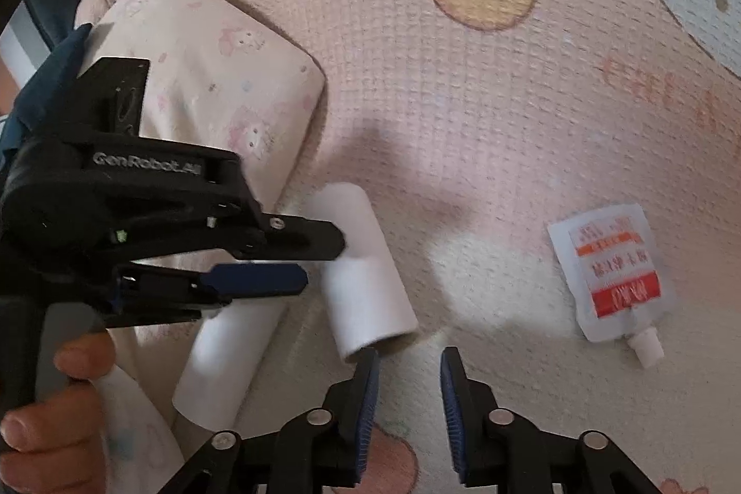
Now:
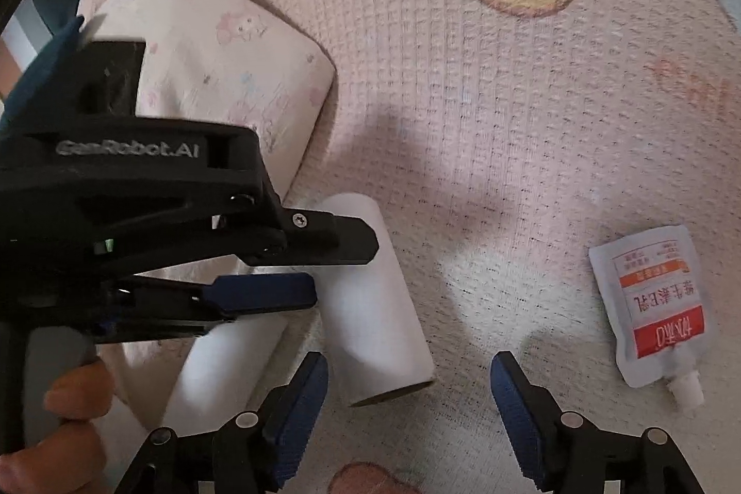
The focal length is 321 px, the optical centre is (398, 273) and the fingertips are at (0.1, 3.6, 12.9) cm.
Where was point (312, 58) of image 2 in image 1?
[305, 68]
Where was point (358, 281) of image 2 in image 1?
[347, 264]
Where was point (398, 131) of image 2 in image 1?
[381, 132]
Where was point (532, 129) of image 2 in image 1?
[496, 126]
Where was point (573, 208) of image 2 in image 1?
[533, 191]
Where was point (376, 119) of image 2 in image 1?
[361, 122]
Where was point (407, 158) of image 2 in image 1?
[389, 154]
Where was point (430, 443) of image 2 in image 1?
[414, 397]
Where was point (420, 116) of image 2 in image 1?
[400, 118]
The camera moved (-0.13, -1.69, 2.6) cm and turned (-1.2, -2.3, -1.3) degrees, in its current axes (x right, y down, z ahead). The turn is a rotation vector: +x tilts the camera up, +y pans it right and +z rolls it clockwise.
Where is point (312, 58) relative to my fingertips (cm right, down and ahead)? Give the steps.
Match in image 1: (305, 68)
Lens distortion: too large to triangulate
Depth by eye ≈ 18.9 cm
Right of the camera ≈ -6.2 cm
Down from the camera ≈ -15.7 cm
Offset = (right, down, depth) − fingertips = (-6.2, -15.7, 18.9) − (0.1, 3.6, 12.9) = (-6.3, -19.3, 6.0) cm
Would the fingertips close on that exact spot? no
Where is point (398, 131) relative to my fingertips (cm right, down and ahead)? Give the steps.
Match in image 1: (381, 132)
Lens distortion: small
Without the rotation = (381, 132) rotated by (1.2, 2.3, 1.3) degrees = (397, 124)
Shift in y = 124 − 131 = -7 px, too small to triangulate
Depth by eye ≈ 19.0 cm
Right of the camera ≈ 0.0 cm
Down from the camera ≈ -9.0 cm
Offset = (right, down, depth) − fingertips = (0.0, -9.0, 19.0) − (0.1, 3.6, 12.9) = (-0.1, -12.6, 6.1) cm
Would the fingertips close on that exact spot? no
